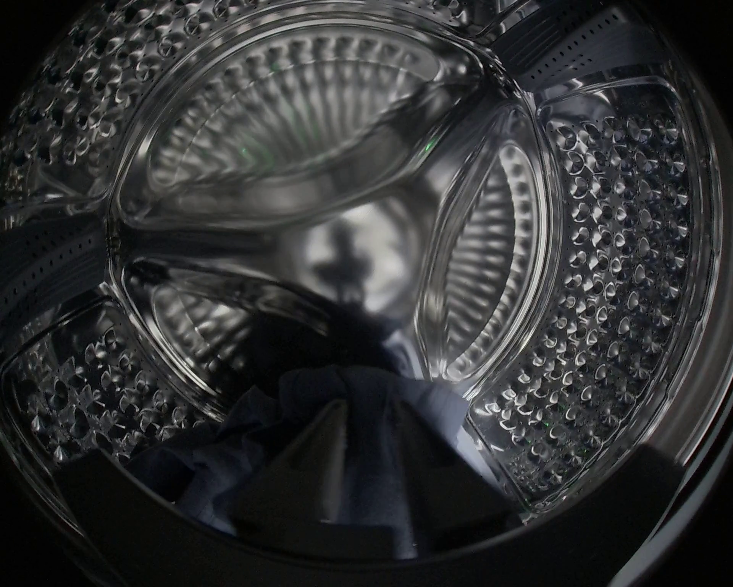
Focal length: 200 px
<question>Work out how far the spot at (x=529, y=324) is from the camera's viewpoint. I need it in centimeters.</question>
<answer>22.0 centimeters</answer>
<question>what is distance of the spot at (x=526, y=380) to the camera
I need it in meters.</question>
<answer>0.206 meters</answer>
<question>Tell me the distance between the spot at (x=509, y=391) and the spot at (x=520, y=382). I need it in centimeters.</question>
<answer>1.9 centimeters</answer>
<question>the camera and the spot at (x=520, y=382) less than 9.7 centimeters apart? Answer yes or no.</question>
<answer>no</answer>
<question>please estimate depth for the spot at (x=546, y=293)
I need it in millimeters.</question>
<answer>205 millimeters</answer>
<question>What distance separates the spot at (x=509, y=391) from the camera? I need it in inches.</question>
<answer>8.5 inches</answer>
